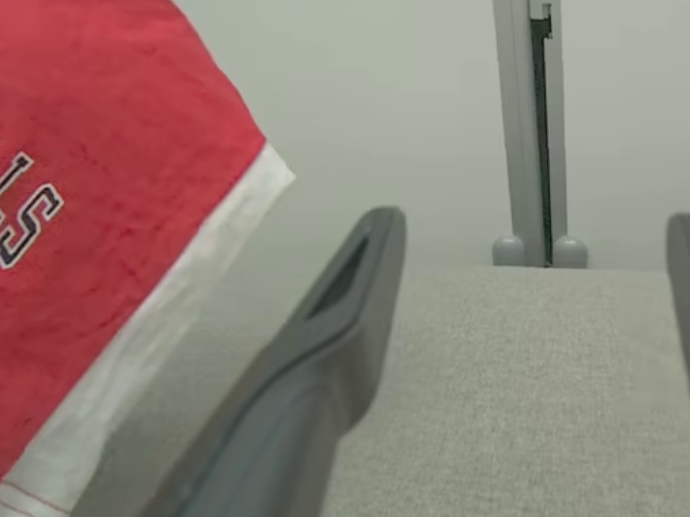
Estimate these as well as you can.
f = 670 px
Work out how far the point at (349, 75) is from the camera's viewpoint. A rough figure will do. The point at (349, 75) sits about 29 in away.
Quick one: depth of the point at (6, 157)? A rough figure will do. The depth is 9 in.
Could you estimate how far the point at (528, 335) is from the camera? A rough figure will do. Roughly 15 in from the viewpoint.
What is the direct line distance between the point at (596, 127) and the point at (528, 335)? A rough figure will do. approx 14 in
